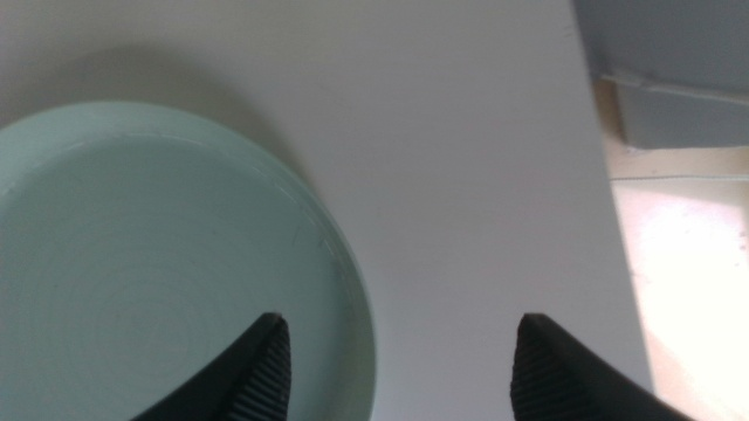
For alignment with the mint green bowl at [170, 239], would you move the gripper left or right? Left.
Tell me the along-axis distance from the gripper's tips to the mint green bowl at [170, 239]. Give it in inches. 3.5 in.
